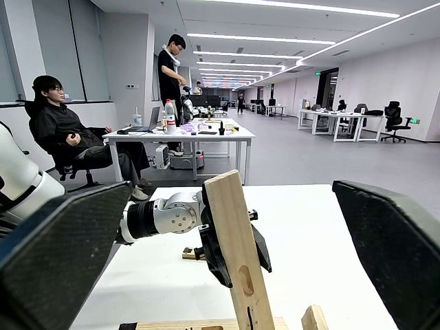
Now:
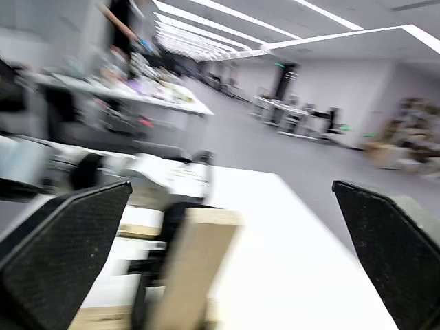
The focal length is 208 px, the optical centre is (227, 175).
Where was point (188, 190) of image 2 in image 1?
hidden
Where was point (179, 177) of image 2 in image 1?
hidden
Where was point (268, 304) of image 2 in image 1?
out of view
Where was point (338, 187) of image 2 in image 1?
on the gripper
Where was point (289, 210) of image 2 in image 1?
hidden
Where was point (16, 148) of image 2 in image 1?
hidden
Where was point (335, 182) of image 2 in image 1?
on the gripper
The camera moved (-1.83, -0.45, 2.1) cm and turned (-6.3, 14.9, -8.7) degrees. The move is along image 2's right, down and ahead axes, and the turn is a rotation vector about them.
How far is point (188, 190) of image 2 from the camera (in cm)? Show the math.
Same point in image 1: hidden, so can't triangulate
Estimated depth ≈ 24.9 cm
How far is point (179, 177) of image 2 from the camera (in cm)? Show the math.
Same point in image 1: hidden, so can't triangulate
Estimated depth ≈ 26.6 cm
